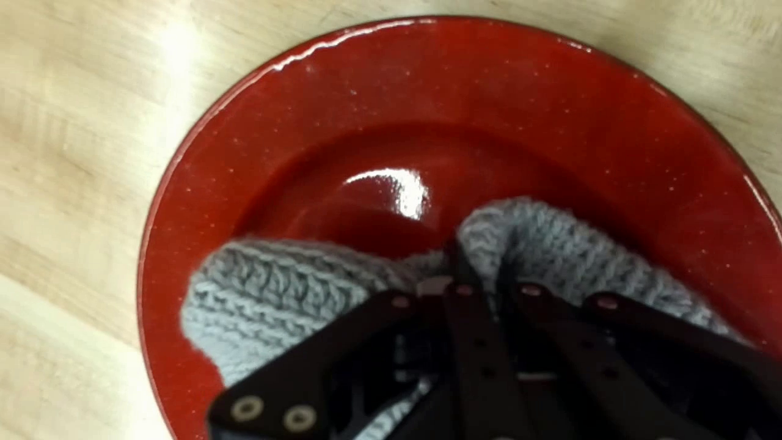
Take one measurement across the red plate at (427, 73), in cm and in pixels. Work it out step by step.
Real size ~ 23.6 cm
Edge pixels: (140, 252), (745, 166)
Size in the image = sqrt((745 - 140)**2 + (252 - 166)**2) = 611 px
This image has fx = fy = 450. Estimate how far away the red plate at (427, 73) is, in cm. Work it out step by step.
Depth = focal length * real size / size in the image = 450 * 23.6 / 611 = 17.4 cm
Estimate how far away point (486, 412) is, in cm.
7.4
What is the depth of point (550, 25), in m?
0.16
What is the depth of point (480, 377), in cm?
8.5
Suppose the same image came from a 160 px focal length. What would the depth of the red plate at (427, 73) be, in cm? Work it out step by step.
Depth = focal length * real size / size in the image = 160 * 23.6 / 611 = 6.2 cm
